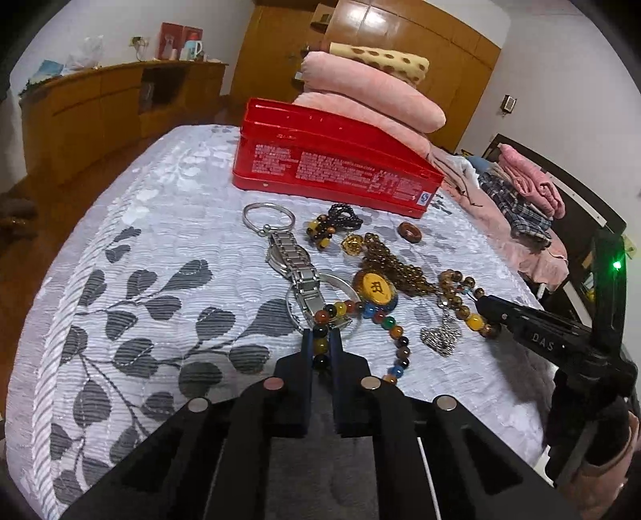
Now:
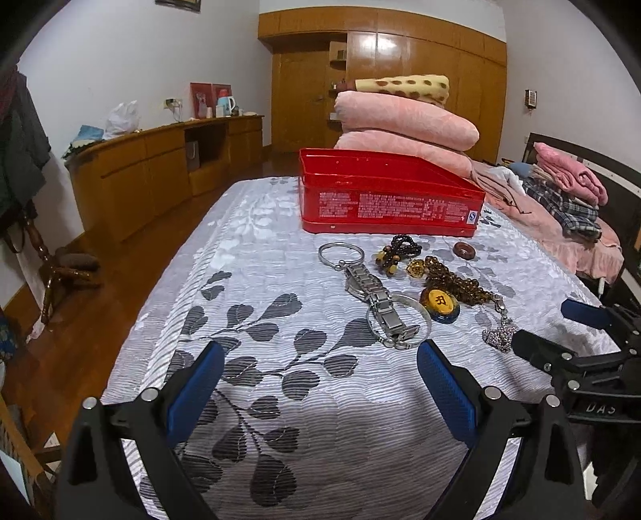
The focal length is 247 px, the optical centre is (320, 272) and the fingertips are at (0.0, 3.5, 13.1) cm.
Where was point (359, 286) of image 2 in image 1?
[282, 259]
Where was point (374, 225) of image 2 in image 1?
[313, 189]
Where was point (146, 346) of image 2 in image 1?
[45, 319]
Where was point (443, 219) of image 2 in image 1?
[392, 195]
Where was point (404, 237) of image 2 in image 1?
[344, 207]
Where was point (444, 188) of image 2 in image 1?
[399, 162]
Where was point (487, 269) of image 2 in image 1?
[432, 257]
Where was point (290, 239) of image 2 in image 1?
[215, 194]
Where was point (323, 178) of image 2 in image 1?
[263, 128]
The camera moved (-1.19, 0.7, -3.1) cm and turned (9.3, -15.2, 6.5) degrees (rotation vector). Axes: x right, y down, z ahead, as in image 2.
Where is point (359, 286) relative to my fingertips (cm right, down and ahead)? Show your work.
Match in image 1: (282, 259)
Lens distortion: small
Corrected for the turn = (282, 259) rotated by (-9.3, 15.2, -6.5) degrees = (349, 300)
Parallax in y = 300 − 286 = 14 px
Pixels from centre = 300 − 272 = 28 px
Depth = (focal length × move down − pixels from centre × move ahead) / parallax = (247 × 0.7 − 28 × (-3.1)) / 14 = (172.9 − (-86.8)) / 14 = 259.7 / 14 = 18.6 cm
Right of the camera = (x − centre x) × depth / focal length = (359 − 320) × 18.6 / 247 = 2.9 cm
Down from the camera = (y − centre y) × depth / focal length = (286 − 272) × 18.6 / 247 = 1.1 cm
Offset = (right, down, depth) − fingertips = (2.9, 1.1, 18.6) − (0.0, 3.5, 13.1) = (2.9, -2.4, 5.5) cm
Between the fingers? no
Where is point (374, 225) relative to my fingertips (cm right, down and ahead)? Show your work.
Match in image 1: (313, 189)
Lens distortion: small
Corrected for the turn = (313, 189) rotated by (-9.3, 15.2, -6.5) degrees = (371, 228)
Parallax in x = 371 − 374 = -3 px, too small to triangulate
Estimated depth ≈ 27.9 cm
Right of the camera ≈ 6.3 cm
Down from the camera ≈ -5.5 cm
Offset = (right, down, depth) − fingertips = (6.3, -5.5, 27.9) − (0.0, 3.5, 13.1) = (6.3, -9.0, 14.8) cm
Between the fingers? no
